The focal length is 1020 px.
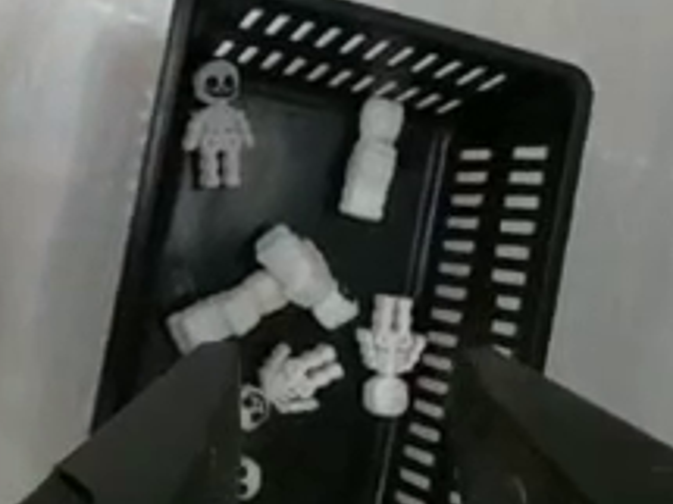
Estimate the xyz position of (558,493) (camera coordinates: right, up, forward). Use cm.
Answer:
(1.7, -1.8, 7.9)

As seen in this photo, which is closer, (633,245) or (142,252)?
(142,252)

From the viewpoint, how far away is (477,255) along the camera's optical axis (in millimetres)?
292

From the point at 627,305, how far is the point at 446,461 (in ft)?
0.31

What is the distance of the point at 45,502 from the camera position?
0.07m

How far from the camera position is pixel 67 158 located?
27.6cm

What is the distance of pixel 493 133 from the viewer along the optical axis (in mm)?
294

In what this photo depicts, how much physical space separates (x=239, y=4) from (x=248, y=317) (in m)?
0.09

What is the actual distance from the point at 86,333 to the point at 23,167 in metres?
0.05

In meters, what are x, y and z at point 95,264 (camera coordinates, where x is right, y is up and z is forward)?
(-0.068, -0.003, 0.280)

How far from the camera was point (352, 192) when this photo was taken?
0.29m

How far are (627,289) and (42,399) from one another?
19.0 centimetres

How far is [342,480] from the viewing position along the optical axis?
30.0cm

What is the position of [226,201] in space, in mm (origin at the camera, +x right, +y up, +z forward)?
(-32, 14, 287)

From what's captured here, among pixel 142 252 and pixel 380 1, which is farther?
pixel 380 1

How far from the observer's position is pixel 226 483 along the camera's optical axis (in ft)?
0.28

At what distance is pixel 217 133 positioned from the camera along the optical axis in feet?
0.91

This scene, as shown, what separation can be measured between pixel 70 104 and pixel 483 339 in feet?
0.43

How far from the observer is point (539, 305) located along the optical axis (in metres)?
0.27

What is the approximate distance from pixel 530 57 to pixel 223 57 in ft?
0.27
